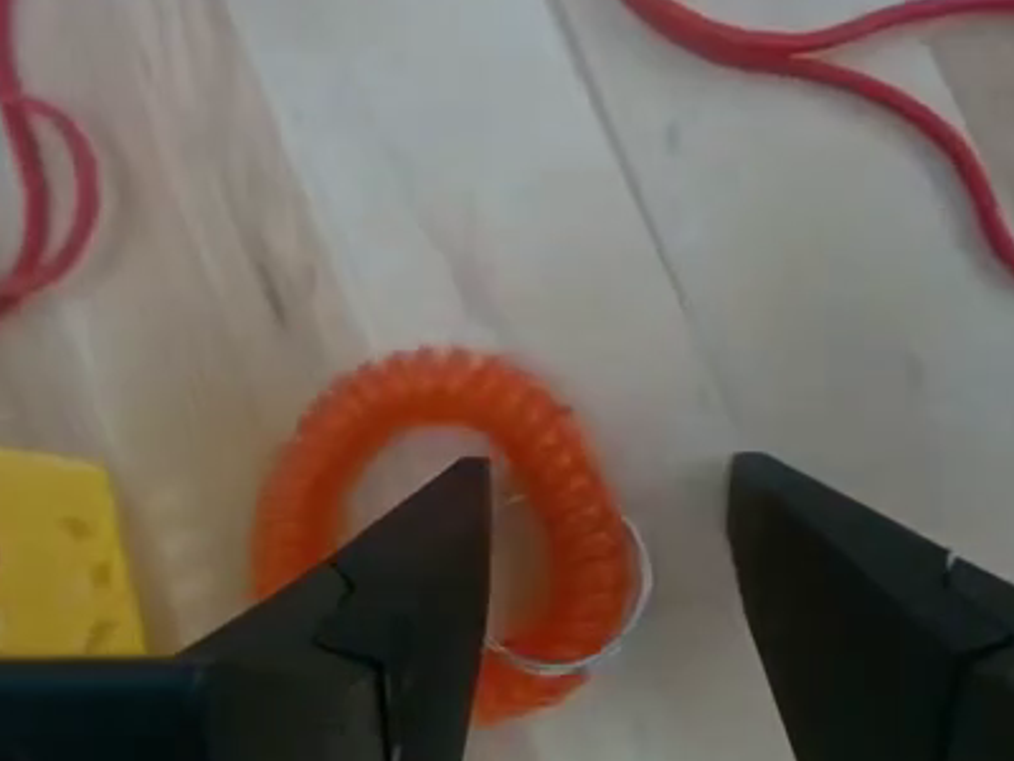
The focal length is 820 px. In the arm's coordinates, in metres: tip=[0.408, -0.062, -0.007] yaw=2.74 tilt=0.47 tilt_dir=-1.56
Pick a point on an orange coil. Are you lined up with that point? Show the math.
Orange coil: at (424, 389)
Where the gripper would land: (622, 490)
Error right in the image ≈ -0.026 m
Error up in the image ≈ 0.014 m
Image right, in the arm's axes = (cos(yaw), sin(yaw)) = (cos(2.74), sin(2.74)) = (-0.920, 0.391)
Image up, in the arm's axes = (-sin(yaw), cos(yaw)) = (-0.391, -0.920)
Move = error right × image right + error up × image up = -0.026 × (-0.920, 0.391) + 0.014 × (-0.391, -0.920) = (0.018, -0.023) m
New position = tip + move = (0.408, -0.062) + (0.018, -0.023) = (0.426, -0.085) m
Length of the move = √(0.018² + (-0.023)²) = 0.029 m
Lined up (within 0.02 m)? 0.029 ≥ 0.02, so no
